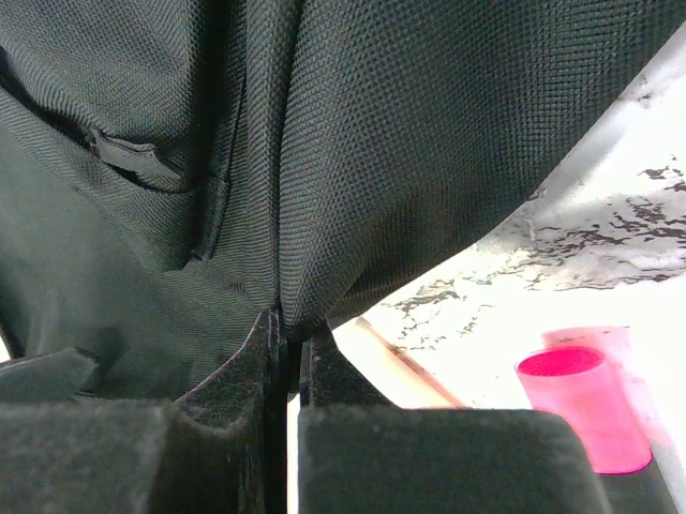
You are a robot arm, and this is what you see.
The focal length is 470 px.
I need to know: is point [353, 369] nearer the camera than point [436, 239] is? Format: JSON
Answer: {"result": true}
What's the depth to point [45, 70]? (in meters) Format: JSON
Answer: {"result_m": 0.134}
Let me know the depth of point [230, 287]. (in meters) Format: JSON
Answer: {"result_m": 0.177}
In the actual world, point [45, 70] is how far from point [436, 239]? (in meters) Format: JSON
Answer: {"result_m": 0.126}
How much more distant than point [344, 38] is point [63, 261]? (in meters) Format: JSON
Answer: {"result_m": 0.162}
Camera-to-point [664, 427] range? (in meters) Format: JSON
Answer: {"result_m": 0.133}
